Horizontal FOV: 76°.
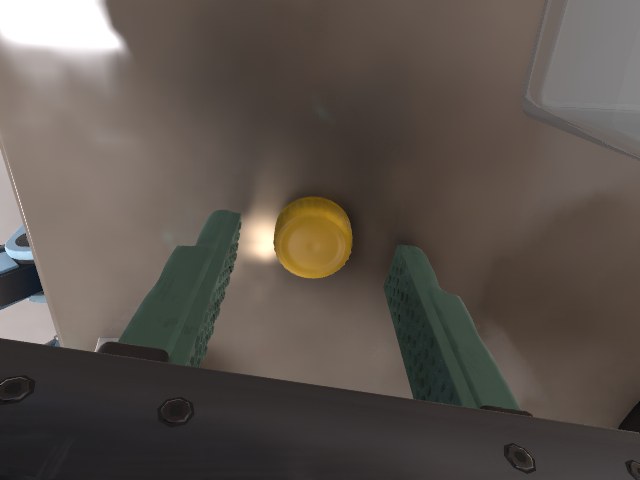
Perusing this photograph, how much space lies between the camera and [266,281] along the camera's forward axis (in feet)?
0.593

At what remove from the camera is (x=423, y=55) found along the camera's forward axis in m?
0.140

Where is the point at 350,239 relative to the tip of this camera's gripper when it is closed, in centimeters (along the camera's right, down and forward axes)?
(1.3, -0.5, 0.6)

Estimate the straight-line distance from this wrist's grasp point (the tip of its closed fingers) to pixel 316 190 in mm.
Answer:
26

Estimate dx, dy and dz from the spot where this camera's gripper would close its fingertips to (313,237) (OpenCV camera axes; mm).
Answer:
(-1, -5, 4)

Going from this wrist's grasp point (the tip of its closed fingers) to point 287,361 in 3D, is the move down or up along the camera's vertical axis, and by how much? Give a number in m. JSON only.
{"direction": "down", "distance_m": 0.055}

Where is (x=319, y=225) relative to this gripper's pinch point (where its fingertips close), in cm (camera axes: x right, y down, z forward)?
(0.1, -1.0, 0.2)

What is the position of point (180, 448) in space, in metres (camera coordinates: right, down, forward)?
(-0.017, 0.026, 0.051)

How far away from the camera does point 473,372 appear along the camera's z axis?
9.5 cm

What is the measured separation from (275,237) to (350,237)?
0.094ft

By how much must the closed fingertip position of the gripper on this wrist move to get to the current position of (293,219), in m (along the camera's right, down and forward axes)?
(-0.008, -0.012, 0.001)

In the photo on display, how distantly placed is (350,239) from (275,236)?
29mm

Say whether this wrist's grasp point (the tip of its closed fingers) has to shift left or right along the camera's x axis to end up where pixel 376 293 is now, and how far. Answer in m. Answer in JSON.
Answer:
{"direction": "right", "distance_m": 0.027}

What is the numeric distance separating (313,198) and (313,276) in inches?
1.22

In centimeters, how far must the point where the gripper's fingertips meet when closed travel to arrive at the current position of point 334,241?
1.0

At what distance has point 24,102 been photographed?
145 mm

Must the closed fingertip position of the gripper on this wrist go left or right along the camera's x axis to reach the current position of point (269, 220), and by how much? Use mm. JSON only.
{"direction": "left", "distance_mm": 19}

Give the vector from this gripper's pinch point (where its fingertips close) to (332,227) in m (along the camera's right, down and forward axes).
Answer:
(0.006, -0.009, 0.003)

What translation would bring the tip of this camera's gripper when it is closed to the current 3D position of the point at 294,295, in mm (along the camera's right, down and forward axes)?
(-10, 20, 32)

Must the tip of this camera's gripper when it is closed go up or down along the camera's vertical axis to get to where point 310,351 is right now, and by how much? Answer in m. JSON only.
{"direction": "down", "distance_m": 0.050}
